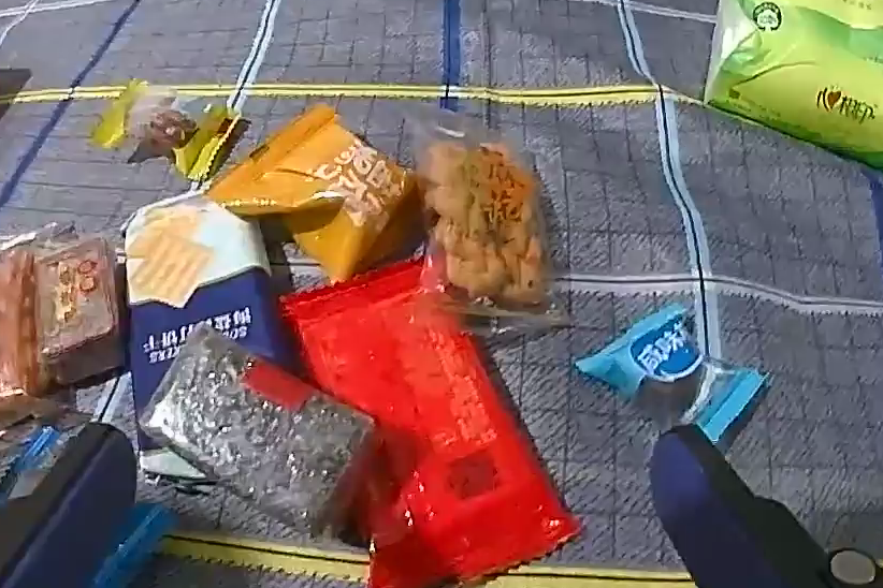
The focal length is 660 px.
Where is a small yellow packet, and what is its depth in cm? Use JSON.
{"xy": [334, 189], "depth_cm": 22.9}
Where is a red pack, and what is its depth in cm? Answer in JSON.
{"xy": [459, 499], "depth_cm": 17.6}
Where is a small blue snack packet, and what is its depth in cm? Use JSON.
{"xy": [656, 364], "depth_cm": 18.9}
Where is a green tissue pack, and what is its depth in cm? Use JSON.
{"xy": [818, 58], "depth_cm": 25.2}
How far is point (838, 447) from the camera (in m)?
0.184
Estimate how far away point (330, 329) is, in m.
0.217
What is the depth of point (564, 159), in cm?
27.8
